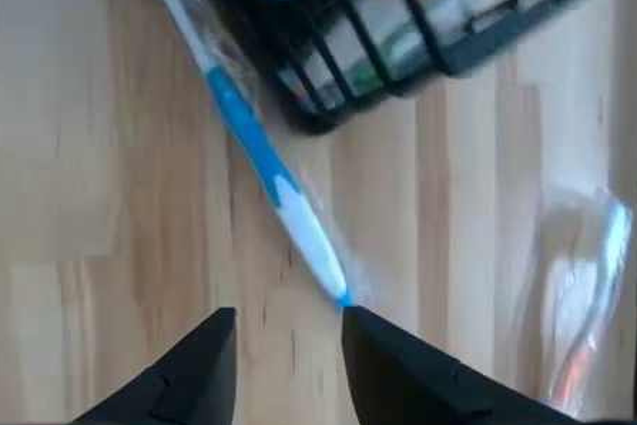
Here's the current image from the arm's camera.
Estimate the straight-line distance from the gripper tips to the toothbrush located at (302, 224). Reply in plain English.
The distance from the fingertips to the toothbrush located at (302, 224) is 0.086 m.

